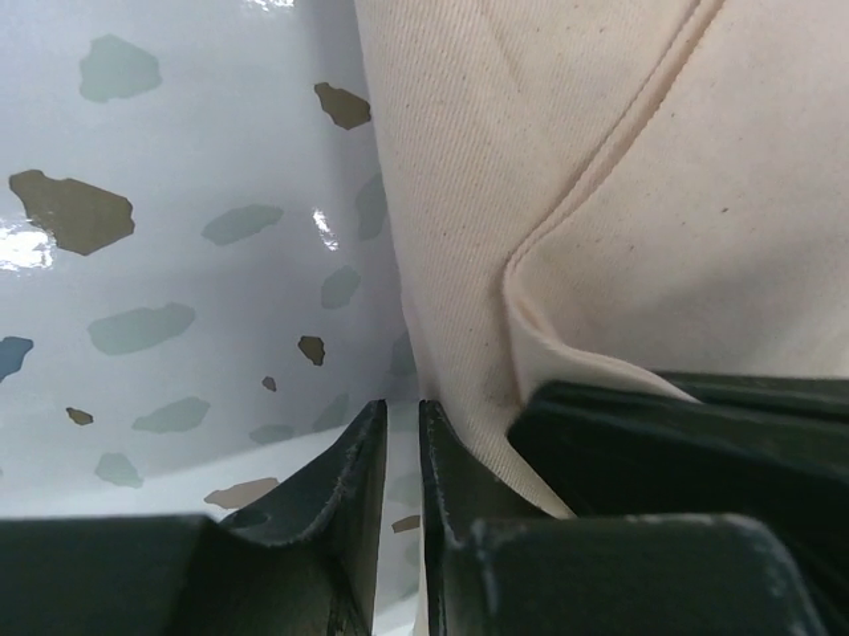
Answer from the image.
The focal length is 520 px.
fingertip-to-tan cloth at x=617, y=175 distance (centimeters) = 8.4
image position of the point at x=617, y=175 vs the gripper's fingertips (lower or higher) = higher
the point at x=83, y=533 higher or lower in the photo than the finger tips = lower
